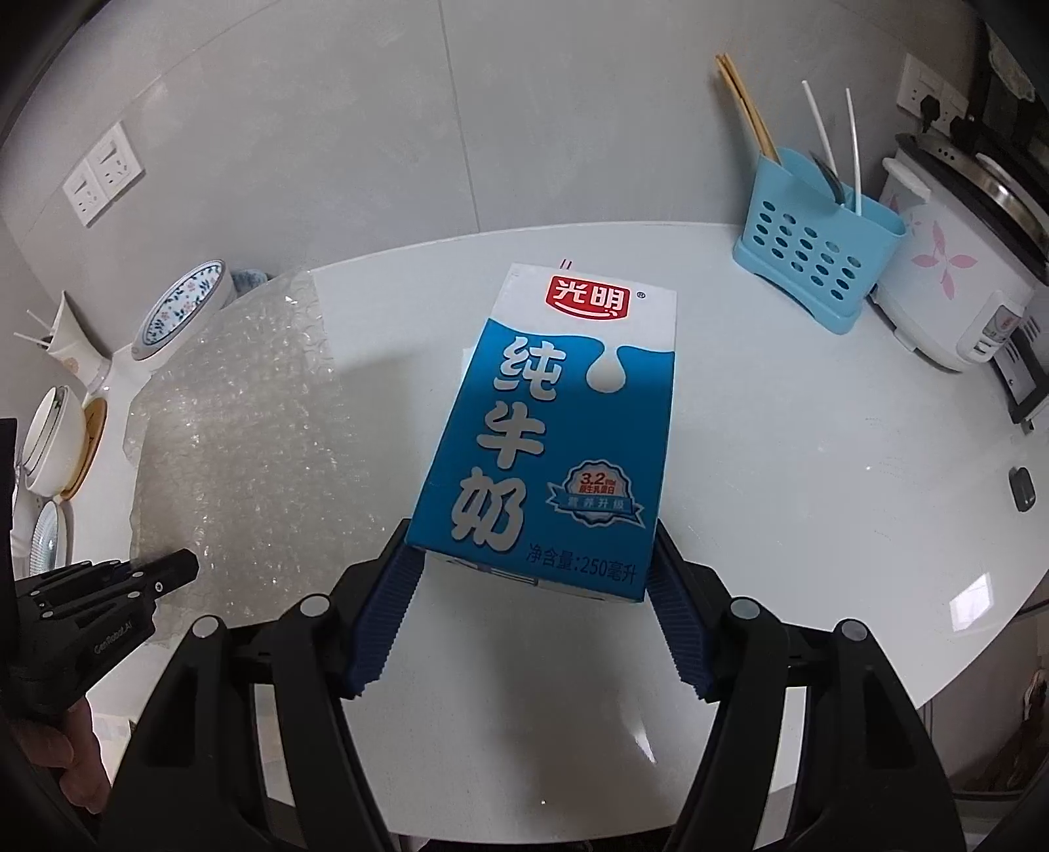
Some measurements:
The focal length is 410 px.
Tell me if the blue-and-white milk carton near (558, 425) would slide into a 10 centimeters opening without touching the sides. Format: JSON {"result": true}
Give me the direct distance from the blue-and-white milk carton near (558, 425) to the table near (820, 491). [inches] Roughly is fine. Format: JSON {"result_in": 10}
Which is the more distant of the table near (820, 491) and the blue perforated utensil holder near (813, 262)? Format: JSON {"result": "blue perforated utensil holder"}
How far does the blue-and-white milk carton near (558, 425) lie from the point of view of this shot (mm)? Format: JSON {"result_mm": 106}
